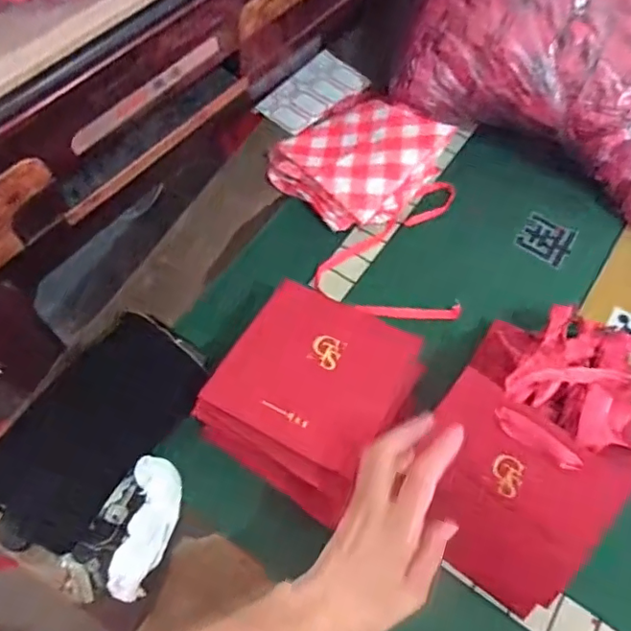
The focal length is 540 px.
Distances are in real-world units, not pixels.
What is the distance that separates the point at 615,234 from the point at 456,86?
0.231 metres

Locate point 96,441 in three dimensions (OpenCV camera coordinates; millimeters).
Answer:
(-190, 109, 469)

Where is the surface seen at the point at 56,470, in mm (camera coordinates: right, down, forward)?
(-218, 130, 456)

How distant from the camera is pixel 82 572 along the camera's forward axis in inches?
17.27

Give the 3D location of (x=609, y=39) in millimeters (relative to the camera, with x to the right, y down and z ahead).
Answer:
(284, -266, 523)

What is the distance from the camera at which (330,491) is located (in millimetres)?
408

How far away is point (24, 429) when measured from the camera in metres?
0.460

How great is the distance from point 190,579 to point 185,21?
43.6cm

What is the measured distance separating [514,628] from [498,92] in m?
0.497

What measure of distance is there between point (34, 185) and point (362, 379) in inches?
11.11

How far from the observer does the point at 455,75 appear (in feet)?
1.895

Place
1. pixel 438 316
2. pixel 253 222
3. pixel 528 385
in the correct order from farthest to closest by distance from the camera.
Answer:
pixel 253 222
pixel 438 316
pixel 528 385

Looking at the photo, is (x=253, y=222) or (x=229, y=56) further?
(x=253, y=222)

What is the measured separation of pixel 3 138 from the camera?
33.7cm

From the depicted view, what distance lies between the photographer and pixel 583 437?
0.397 m

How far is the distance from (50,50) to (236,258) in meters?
0.268

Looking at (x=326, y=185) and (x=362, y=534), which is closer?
(x=362, y=534)

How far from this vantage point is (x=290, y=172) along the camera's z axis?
58.9 centimetres

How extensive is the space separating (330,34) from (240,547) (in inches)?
21.89

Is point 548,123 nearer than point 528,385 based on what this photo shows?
No

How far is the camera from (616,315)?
54.9 centimetres

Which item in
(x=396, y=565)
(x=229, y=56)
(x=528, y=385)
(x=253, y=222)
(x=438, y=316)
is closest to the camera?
(x=396, y=565)

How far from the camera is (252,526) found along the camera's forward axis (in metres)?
0.453
